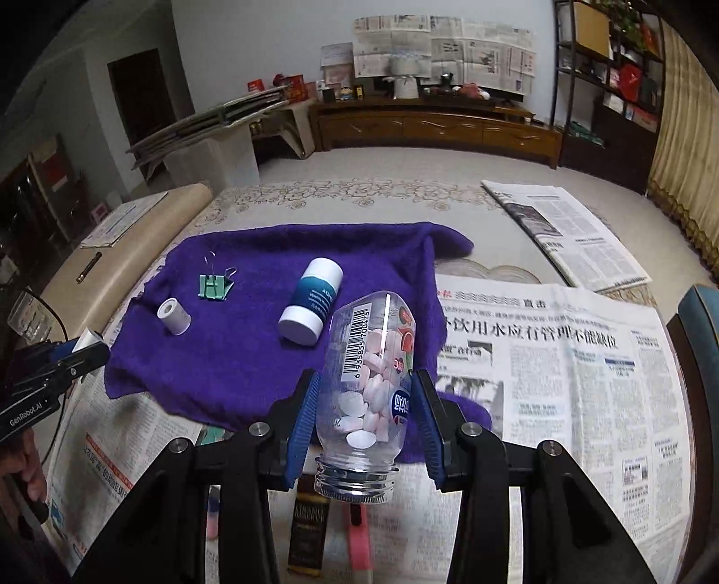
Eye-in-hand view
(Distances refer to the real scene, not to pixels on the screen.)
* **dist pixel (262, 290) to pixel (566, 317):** 31.5 cm
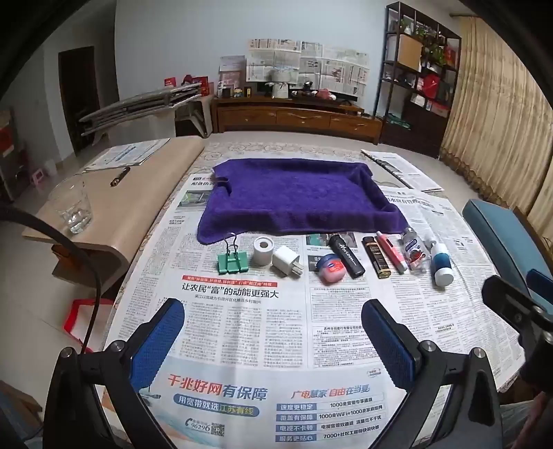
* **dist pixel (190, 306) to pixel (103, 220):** 24.3 cm
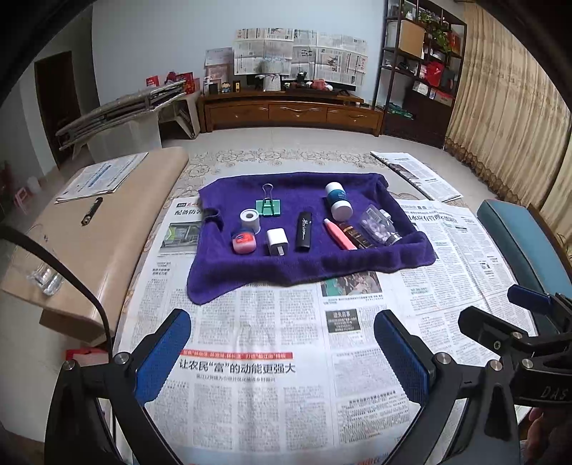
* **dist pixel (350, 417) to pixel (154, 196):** 47.4 cm
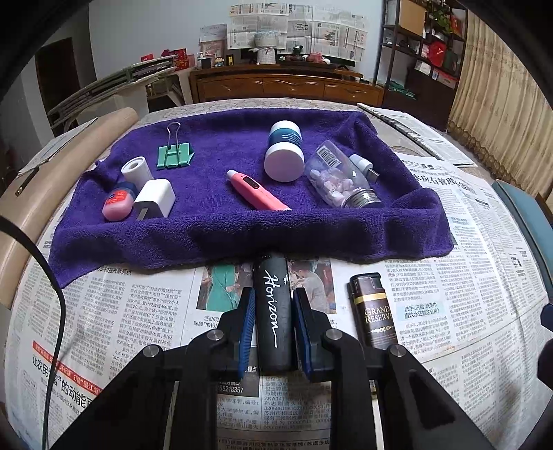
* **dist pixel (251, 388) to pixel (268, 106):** 44.5 cm
